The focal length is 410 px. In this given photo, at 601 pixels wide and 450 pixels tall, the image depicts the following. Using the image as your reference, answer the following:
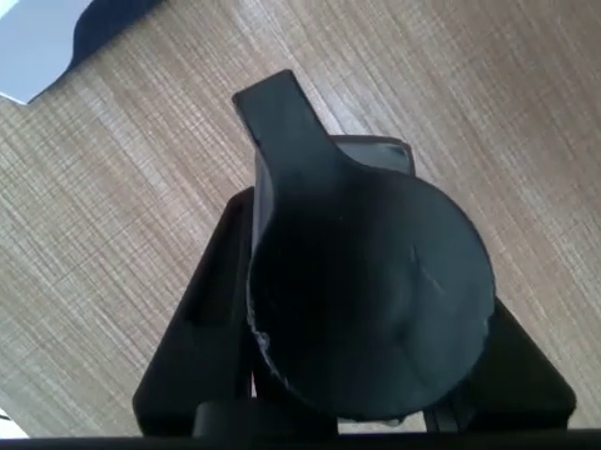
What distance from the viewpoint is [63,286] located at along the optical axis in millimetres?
171

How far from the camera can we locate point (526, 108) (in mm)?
187

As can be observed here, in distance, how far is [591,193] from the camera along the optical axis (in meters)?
0.195

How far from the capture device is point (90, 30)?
0.479 feet

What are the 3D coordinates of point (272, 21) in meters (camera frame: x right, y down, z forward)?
(-0.012, -0.085, 0.170)

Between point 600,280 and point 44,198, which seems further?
point 600,280

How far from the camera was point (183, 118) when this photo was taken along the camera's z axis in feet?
0.557

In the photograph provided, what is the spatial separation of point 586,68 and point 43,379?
0.279 m

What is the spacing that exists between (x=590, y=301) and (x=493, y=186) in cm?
7.6

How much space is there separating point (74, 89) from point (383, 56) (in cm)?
13.0

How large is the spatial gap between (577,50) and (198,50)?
168mm

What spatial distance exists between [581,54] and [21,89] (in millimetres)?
236

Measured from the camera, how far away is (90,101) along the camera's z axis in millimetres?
164

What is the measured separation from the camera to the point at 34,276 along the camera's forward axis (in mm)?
169

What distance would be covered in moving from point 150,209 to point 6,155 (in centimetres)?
6.1

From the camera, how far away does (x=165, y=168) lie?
17.1 centimetres

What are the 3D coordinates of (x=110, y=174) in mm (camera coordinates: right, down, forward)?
(-79, -21, 168)

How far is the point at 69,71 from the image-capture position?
0.530ft

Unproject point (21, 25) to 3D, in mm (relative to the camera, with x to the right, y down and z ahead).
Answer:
(-85, -61, 121)
